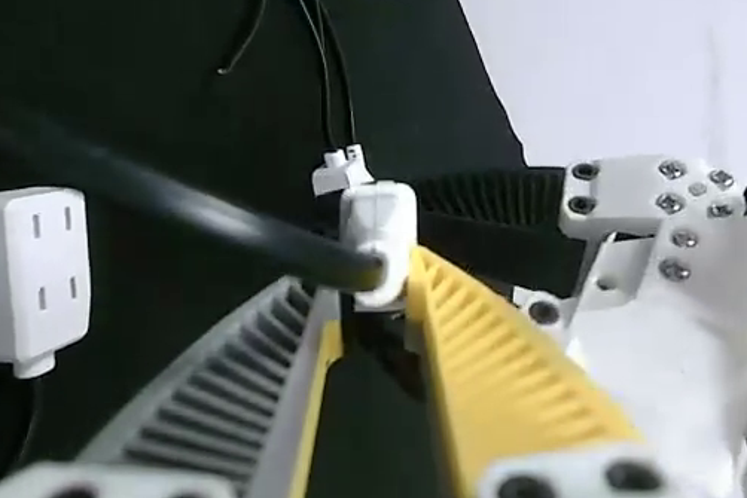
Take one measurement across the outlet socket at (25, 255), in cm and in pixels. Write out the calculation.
True size ~ 5.7 cm
Edge pixels: (21, 190), (34, 376)
Apparent size = sqrt((34 - 21)**2 + (376 - 190)**2) = 186 px
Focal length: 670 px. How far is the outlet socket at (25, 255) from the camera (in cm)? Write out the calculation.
Depth = focal length * true size / apparent size = 670 * 5.7 / 186 = 20.5 cm
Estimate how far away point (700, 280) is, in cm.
12.9
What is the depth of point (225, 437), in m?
0.084
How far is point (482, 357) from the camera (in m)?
0.096
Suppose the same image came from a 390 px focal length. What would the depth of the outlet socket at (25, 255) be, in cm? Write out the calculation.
Depth = focal length * true size / apparent size = 390 * 5.7 / 186 = 12.0 cm
